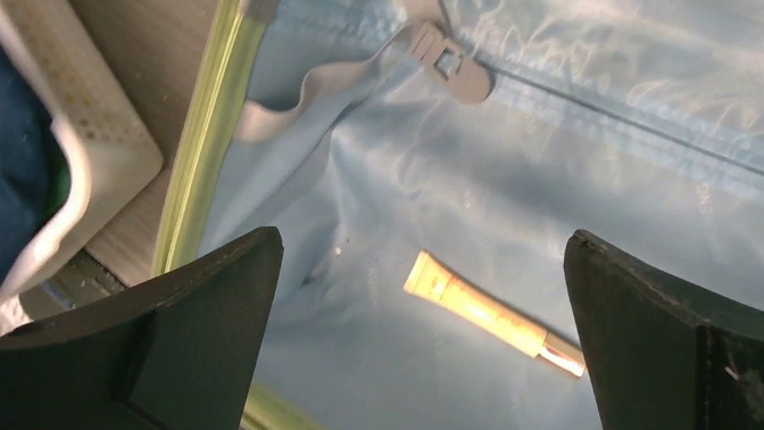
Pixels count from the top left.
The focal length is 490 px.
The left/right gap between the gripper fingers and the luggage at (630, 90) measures 0.12 m to the right.
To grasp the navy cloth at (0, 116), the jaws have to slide left.
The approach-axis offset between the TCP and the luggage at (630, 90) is 0.14 m.
